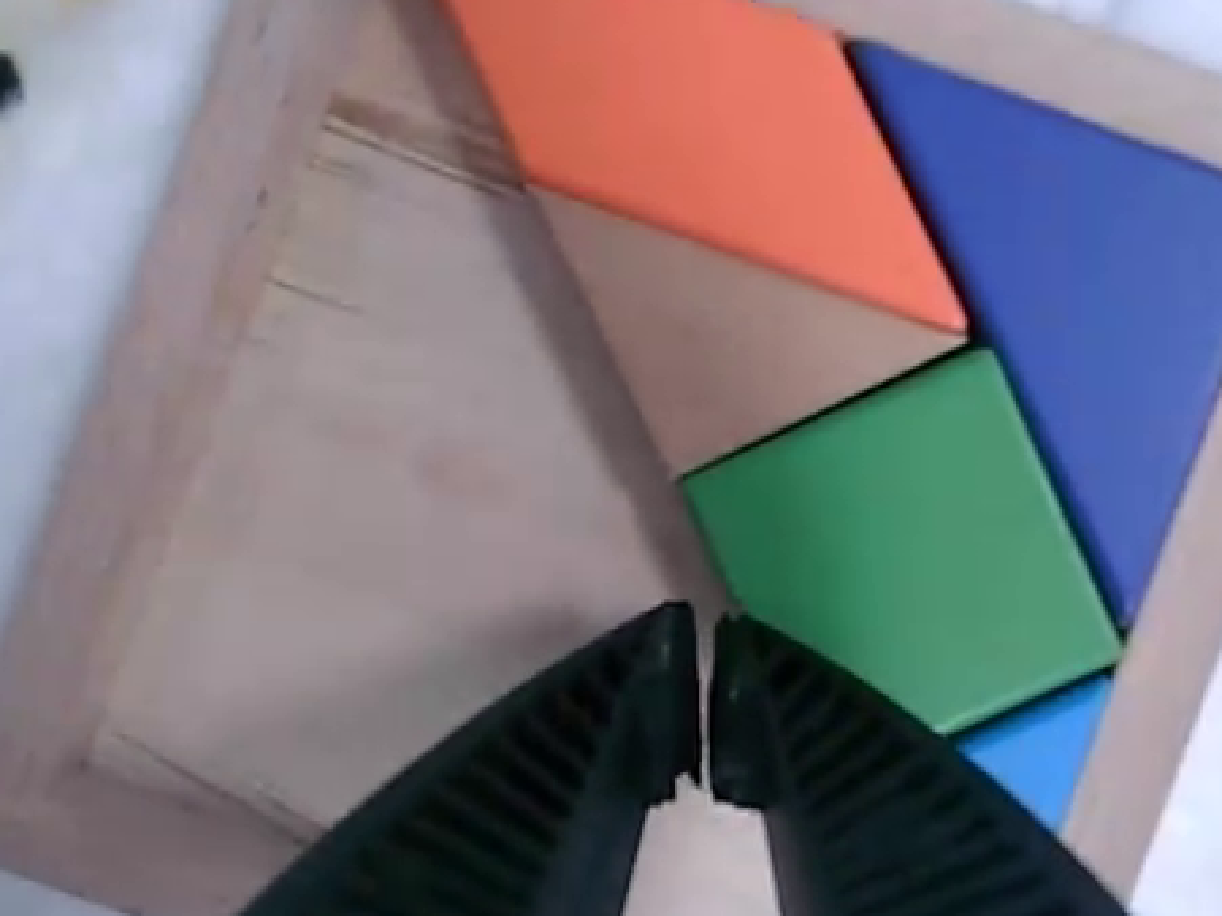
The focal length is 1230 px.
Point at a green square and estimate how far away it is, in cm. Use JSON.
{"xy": [903, 535], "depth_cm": 12.8}
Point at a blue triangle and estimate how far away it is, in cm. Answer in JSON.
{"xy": [1093, 280], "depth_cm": 12.7}
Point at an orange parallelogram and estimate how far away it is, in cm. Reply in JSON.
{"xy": [676, 104], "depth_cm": 12.7}
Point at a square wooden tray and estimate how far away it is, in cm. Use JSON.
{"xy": [153, 451], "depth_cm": 13.3}
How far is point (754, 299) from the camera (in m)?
0.128
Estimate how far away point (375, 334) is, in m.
0.135
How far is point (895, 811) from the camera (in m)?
0.097
